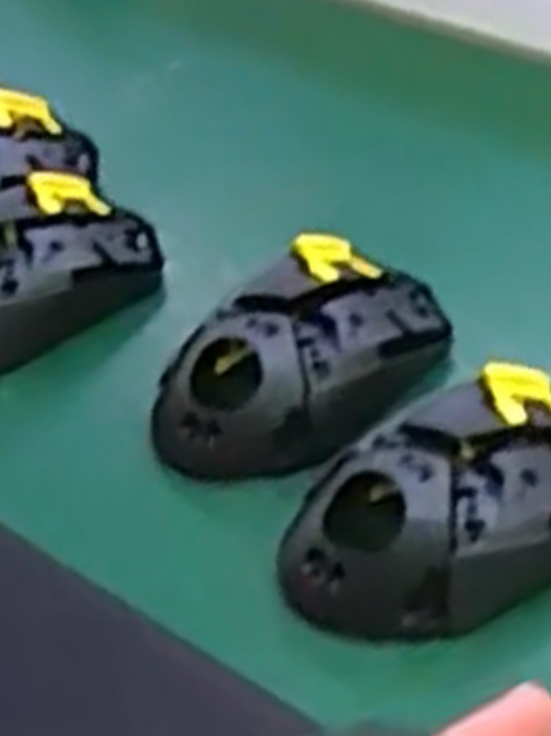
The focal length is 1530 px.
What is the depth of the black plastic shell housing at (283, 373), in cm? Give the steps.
Edge pixels: (177, 472), (403, 271)
Actual span ~ 10.5 cm
Span in the image = sqrt((403 - 177)**2 + (472 - 271)**2) = 302 px
Distance from the camera = focal length * actual span / span in the image = 1530 * 10.5 / 302 = 53.2 cm
